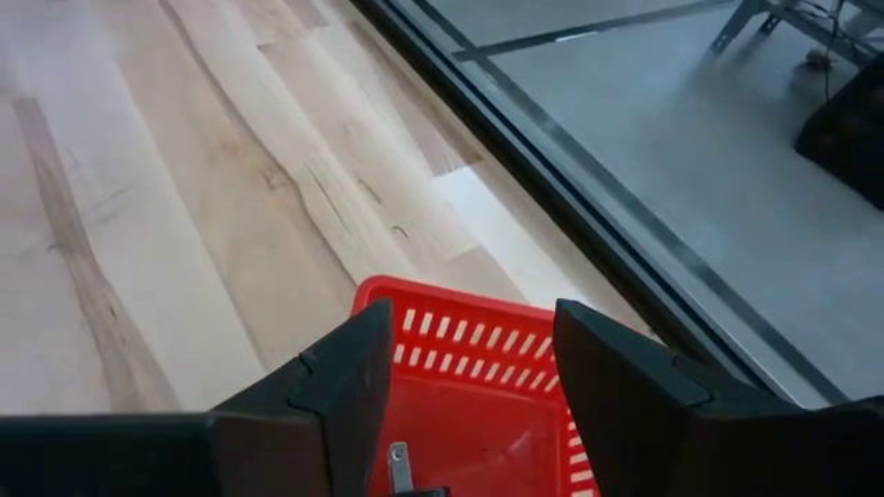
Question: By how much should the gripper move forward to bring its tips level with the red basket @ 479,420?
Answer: 6.2cm

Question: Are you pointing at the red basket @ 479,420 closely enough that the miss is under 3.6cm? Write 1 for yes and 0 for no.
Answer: 0

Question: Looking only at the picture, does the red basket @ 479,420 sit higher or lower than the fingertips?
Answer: lower

